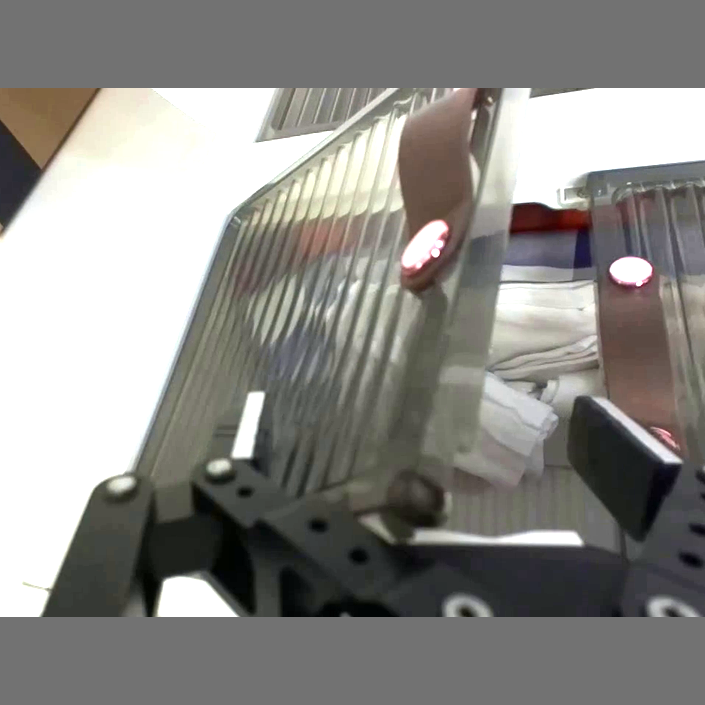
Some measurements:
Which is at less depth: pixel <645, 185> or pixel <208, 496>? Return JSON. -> {"value": "pixel <208, 496>"}
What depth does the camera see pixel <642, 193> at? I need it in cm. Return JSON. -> {"value_cm": 25.0}
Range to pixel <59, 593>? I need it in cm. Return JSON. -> {"value_cm": 8.0}
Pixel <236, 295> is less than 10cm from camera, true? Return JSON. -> {"value": false}
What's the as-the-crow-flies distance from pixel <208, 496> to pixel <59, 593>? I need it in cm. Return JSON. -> {"value_cm": 3.2}
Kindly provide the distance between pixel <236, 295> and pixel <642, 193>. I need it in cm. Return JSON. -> {"value_cm": 19.7}
